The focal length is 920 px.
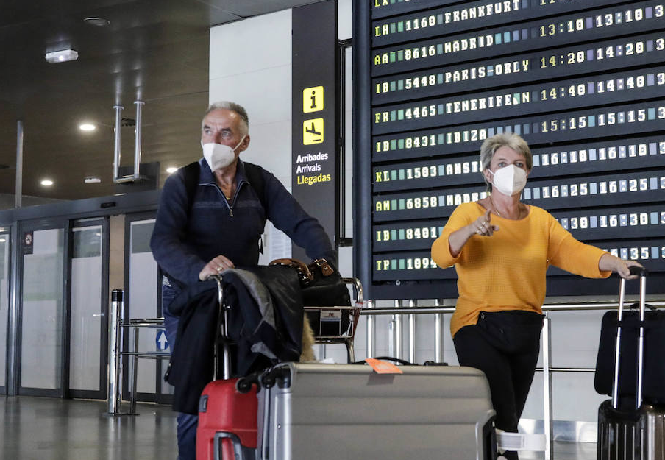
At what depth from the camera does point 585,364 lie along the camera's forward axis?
6.60 m

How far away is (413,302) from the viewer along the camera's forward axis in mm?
7161

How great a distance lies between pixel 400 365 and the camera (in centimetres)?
293

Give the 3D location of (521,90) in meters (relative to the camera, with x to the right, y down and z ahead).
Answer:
(1.18, -0.88, 5.89)

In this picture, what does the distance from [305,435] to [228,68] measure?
6550mm

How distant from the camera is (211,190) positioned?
344cm

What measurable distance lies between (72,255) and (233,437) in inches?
403

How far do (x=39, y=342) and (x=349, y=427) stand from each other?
35.9 ft

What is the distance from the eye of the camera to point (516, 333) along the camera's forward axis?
332cm

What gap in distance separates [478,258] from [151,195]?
8.45 metres

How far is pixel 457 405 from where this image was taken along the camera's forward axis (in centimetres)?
276

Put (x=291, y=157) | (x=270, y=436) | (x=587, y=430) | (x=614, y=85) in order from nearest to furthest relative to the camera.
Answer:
1. (x=270, y=436)
2. (x=614, y=85)
3. (x=587, y=430)
4. (x=291, y=157)

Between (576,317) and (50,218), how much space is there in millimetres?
8247

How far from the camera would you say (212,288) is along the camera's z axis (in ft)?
9.66

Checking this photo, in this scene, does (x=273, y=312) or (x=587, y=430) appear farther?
(x=587, y=430)

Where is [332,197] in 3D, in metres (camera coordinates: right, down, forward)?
(0.00, -0.26, 7.47)

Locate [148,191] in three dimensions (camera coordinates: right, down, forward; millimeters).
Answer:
(-2305, -478, 11507)

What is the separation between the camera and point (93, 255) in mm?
12159

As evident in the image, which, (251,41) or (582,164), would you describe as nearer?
(582,164)

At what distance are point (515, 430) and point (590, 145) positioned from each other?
280 cm

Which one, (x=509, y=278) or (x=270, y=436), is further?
(x=509, y=278)

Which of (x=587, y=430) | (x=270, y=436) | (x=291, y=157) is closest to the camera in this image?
(x=270, y=436)

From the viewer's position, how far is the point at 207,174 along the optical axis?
3464 mm
